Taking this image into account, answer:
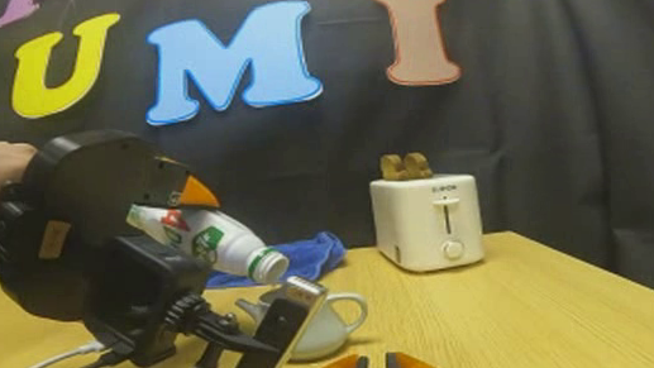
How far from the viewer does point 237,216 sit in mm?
769

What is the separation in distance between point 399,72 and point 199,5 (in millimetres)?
474

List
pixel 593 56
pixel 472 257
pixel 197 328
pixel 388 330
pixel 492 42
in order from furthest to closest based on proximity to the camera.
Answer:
pixel 492 42 → pixel 593 56 → pixel 472 257 → pixel 388 330 → pixel 197 328

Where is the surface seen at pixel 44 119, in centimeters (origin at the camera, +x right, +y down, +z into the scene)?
(-65.6, -18.3, 75.6)

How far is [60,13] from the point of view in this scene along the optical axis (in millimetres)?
787

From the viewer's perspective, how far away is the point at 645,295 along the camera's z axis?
0.969ft

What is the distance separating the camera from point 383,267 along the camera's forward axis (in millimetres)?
601

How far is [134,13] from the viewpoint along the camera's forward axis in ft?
2.606

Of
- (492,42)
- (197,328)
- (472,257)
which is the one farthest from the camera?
(492,42)

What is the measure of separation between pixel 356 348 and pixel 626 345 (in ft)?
0.754

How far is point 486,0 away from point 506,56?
16.5 centimetres

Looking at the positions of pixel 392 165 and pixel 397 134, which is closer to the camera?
pixel 392 165

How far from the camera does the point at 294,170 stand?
29.99 inches

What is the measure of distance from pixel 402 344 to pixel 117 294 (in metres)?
0.235

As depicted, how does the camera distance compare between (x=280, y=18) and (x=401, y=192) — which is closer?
(x=401, y=192)

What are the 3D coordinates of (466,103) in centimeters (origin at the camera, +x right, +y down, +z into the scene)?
(27.4, -18.7, 75.2)

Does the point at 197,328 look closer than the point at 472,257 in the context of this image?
Yes

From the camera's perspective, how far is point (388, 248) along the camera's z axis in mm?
635

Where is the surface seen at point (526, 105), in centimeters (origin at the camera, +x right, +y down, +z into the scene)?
(38.7, -18.1, 70.5)

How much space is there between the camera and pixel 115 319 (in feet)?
0.642

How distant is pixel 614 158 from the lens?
0.572 metres

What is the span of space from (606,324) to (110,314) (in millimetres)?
374

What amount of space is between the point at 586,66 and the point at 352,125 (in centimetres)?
47.8
